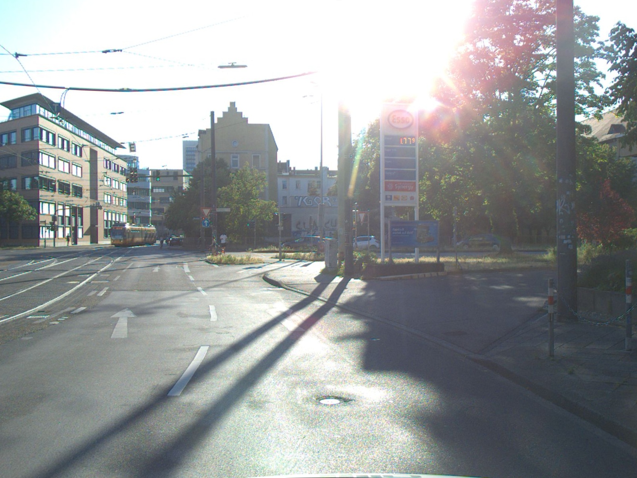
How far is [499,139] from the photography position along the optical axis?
1273 inches

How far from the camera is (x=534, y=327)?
1061 centimetres

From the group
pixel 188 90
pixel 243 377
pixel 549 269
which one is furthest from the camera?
pixel 549 269

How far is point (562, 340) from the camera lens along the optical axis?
29.9 feet

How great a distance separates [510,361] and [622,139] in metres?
6.32

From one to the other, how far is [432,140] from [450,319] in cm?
2200

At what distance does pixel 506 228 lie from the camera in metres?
38.5

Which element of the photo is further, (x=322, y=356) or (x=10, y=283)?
(x=10, y=283)

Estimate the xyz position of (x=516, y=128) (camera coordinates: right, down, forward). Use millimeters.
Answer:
(10809, -5775, 34854)

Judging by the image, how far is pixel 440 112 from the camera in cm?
3354

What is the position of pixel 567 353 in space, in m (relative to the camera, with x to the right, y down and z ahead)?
(3.18, 1.39, 8.13)

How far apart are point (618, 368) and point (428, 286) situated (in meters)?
11.3

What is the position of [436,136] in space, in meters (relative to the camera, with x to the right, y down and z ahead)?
(6.19, -5.10, 33.47)

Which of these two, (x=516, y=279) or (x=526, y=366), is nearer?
(x=526, y=366)

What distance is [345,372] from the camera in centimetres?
763

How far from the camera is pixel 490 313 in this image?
12.6 metres

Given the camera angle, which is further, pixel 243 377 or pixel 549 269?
pixel 549 269

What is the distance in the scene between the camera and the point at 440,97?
34558 millimetres

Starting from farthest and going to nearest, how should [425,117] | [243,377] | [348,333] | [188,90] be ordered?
1. [425,117]
2. [188,90]
3. [348,333]
4. [243,377]

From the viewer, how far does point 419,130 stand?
112ft

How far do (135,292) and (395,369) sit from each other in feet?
44.6

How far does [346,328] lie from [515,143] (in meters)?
28.0

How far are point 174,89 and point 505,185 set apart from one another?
56.4 ft
